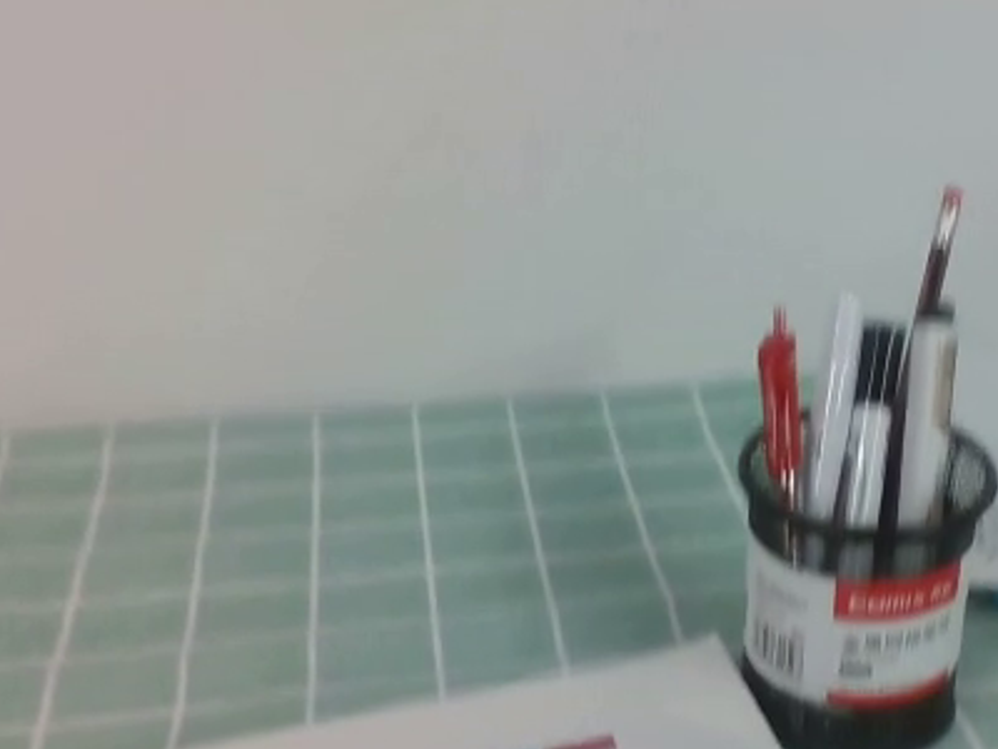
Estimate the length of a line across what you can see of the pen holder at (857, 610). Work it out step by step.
Physical span ≈ 8.0 cm
Edges: (749, 595), (964, 595)
Span in the image = 964 − 749 = 215 px
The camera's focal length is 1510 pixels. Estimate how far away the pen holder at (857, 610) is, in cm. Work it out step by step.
Depth = focal length × physical span ÷ span in the image = 1510 × 8.0 ÷ 215 = 56.2 cm
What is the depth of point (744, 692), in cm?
58.3
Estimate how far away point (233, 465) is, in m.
0.780
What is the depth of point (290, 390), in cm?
79.9
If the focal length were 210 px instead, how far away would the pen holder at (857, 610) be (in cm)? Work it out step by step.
Depth = focal length × physical span ÷ span in the image = 210 × 8.0 ÷ 215 = 7.8 cm
